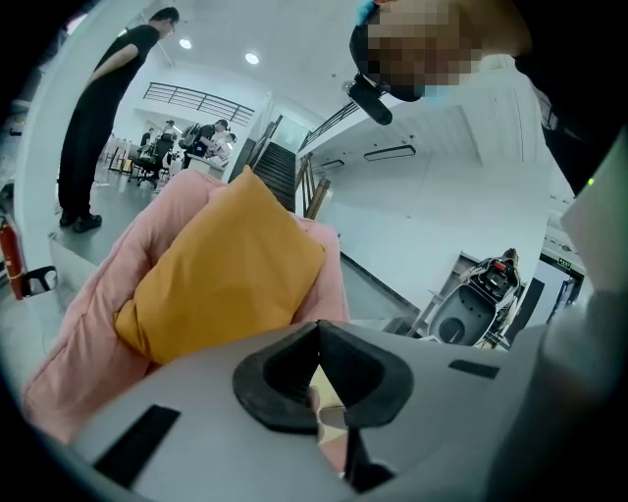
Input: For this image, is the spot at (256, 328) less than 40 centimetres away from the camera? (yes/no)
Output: Yes.
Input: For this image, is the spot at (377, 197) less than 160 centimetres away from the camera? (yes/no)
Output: No.
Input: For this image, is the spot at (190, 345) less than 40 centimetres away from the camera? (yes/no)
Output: Yes.
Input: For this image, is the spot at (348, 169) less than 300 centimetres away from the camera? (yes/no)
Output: No.
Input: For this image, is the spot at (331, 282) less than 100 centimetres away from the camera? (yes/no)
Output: Yes.
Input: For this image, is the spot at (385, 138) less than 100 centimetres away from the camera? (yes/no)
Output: No.
